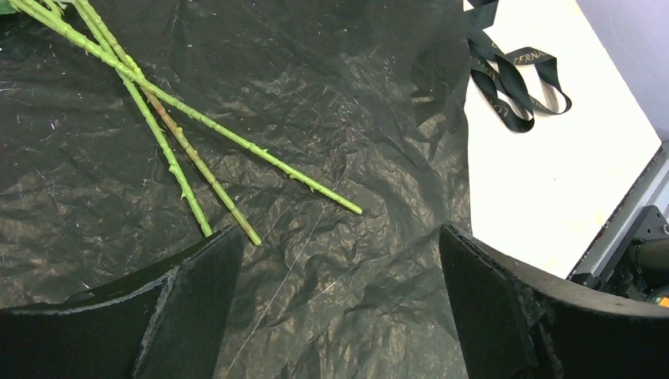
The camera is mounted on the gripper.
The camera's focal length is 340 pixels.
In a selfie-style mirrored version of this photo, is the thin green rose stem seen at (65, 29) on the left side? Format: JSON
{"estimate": "no"}

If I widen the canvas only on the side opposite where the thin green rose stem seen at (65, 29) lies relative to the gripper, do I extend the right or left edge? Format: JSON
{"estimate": "right"}

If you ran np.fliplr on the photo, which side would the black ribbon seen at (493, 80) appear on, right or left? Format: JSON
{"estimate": "left"}

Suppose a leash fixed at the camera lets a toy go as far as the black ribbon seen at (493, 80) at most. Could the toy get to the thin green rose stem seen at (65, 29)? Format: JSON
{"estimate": "yes"}

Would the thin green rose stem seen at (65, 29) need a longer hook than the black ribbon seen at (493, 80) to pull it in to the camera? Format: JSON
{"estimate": "no"}

